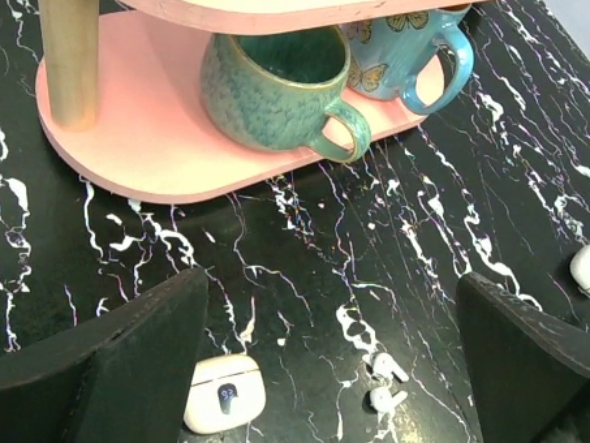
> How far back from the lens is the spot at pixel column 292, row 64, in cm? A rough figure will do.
41 centimeters
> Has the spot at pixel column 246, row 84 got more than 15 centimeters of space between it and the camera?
yes
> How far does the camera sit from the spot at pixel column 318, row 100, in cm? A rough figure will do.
35 centimeters
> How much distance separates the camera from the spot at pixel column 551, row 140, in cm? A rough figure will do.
60 centimeters
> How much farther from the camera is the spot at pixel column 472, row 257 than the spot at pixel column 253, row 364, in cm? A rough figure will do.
13 centimeters
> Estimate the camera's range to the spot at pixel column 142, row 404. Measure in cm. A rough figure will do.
10 centimeters
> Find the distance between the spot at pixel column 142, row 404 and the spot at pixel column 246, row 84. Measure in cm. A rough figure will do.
27 centimeters
